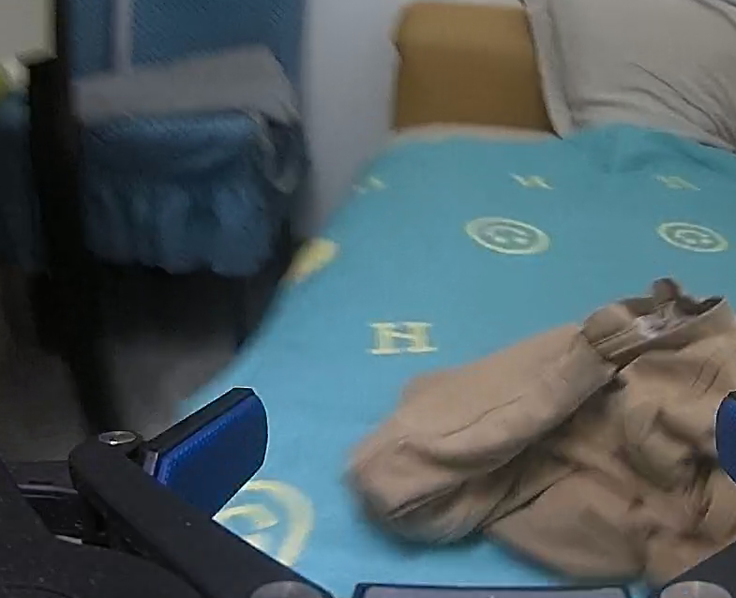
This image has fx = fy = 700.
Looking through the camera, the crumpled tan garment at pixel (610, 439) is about 30.3 centimetres away.
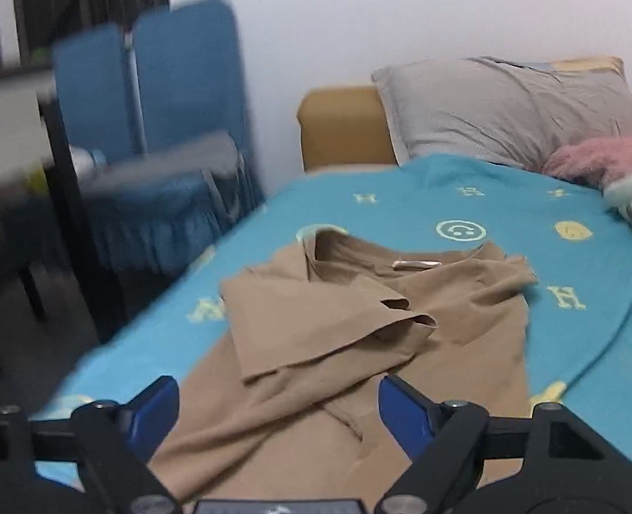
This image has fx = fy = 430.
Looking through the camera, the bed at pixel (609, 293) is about 42.8 centimetres away.
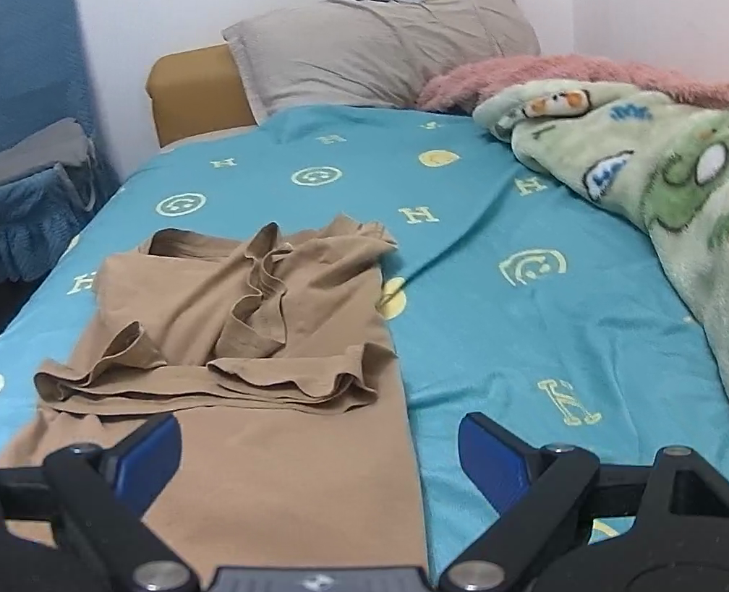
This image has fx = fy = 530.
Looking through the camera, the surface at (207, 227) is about 65.6 centimetres away.
